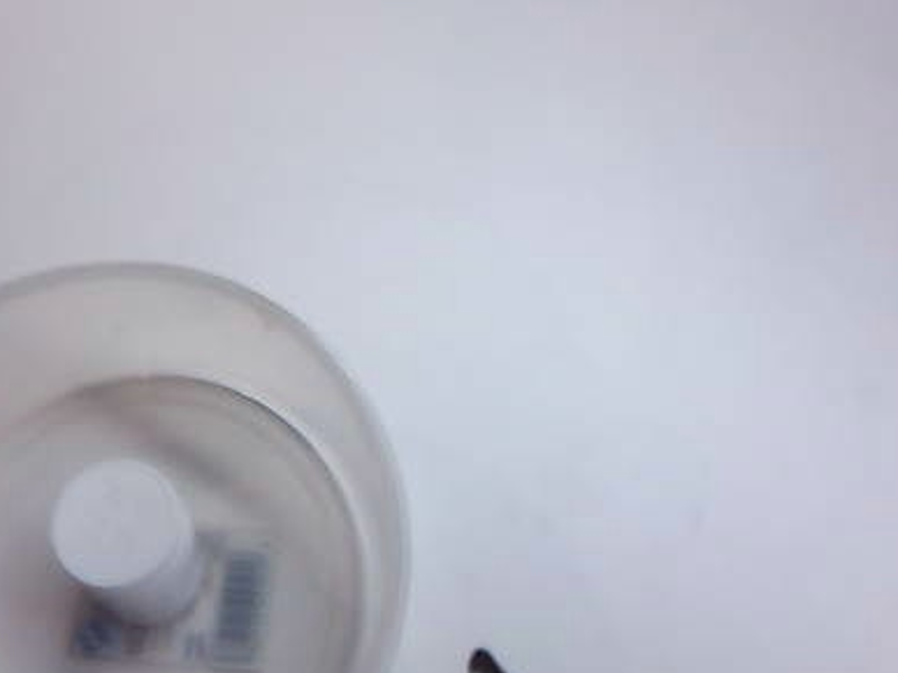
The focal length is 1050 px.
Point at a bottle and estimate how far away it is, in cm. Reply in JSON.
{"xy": [131, 530], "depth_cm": 26.7}
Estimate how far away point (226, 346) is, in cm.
36.2
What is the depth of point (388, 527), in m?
0.332
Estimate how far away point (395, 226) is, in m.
0.382
